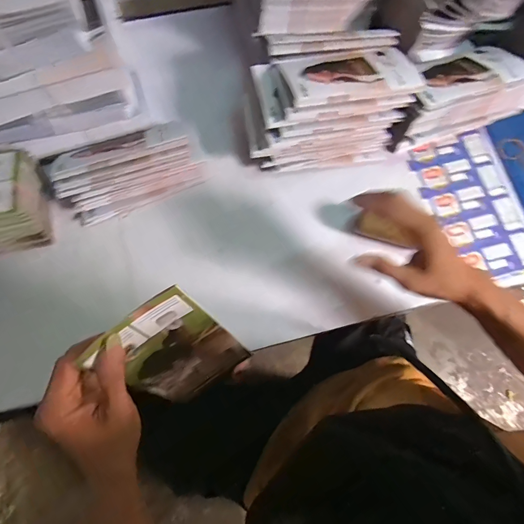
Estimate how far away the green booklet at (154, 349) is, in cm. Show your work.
Edges: (78, 367), (183, 291)
Real size ≈ 12.5 cm
Size in the image = sqrt((183 - 78)^2 + (367 - 291)^2) = 130 px
Focal length ≈ 350 px
Depth = focal length * real size / size in the image = 350 * 12.5 / 130 = 33.7 cm
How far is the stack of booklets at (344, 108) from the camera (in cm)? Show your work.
Edges: (243, 107), (424, 86)
Real size ≈ 26.0 cm
Size in the image = sqrt((424 - 243)^2 + (107 - 86)^2) = 182 px
Depth = focal length * real size / size in the image = 350 * 26.0 / 182 = 50.0 cm
